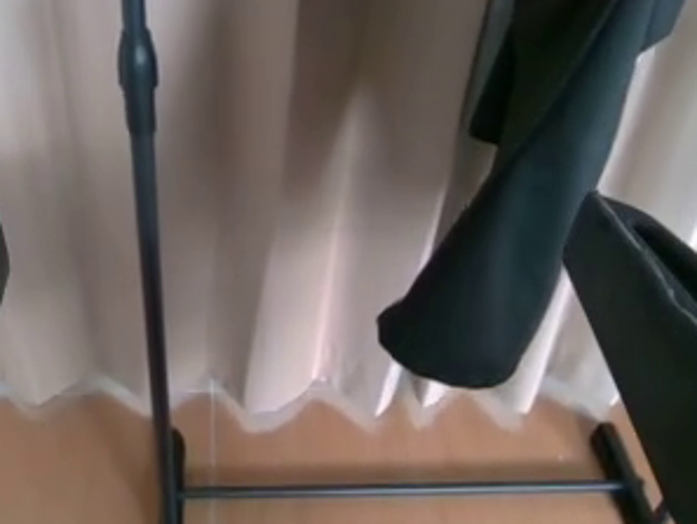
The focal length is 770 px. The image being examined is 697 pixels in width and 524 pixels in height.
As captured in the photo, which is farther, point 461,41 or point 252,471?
point 252,471

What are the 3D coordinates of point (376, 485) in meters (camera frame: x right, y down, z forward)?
(0.042, 0.374, 1.309)

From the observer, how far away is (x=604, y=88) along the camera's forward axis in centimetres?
42.5

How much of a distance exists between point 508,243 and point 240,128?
0.629 m

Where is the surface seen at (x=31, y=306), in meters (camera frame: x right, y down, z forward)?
(-0.510, 0.072, 1.173)

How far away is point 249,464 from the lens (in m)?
1.316

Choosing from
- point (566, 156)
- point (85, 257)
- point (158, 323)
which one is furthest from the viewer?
point (85, 257)

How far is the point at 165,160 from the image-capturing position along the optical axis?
1042 mm

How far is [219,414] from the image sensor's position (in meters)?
1.389

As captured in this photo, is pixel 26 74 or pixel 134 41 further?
pixel 26 74

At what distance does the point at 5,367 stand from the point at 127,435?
24.6 centimetres

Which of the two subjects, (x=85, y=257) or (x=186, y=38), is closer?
(x=186, y=38)

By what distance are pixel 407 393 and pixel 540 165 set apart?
101.9 cm

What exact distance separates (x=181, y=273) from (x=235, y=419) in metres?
0.333

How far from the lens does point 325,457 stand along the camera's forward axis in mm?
1345

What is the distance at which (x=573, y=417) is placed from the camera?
4.854 ft

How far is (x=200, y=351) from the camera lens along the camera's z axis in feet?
4.397

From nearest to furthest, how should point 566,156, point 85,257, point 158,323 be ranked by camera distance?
point 566,156 → point 158,323 → point 85,257

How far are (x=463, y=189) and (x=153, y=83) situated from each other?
573mm

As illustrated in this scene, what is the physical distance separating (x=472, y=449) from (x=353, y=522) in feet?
0.886

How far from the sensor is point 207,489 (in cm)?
124.2

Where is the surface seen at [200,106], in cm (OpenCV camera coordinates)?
(-19.8, -20.7, 100.0)

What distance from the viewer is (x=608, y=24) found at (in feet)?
1.353
